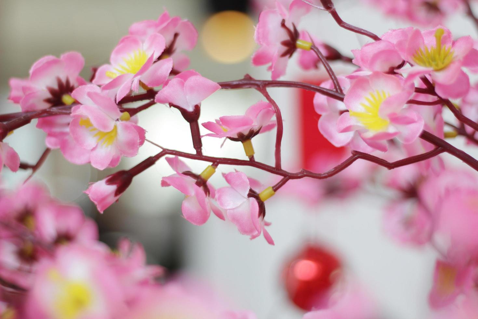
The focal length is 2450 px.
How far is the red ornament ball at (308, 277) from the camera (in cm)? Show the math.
Edge pixels: (328, 249), (292, 302)
Physical span ≈ 4.6 cm
Span in the image = √((328 - 292)² + (302 - 249)²) = 64 px
Depth = focal length × physical span / span in the image = 2450 × 4.6 / 64 = 176.1 cm
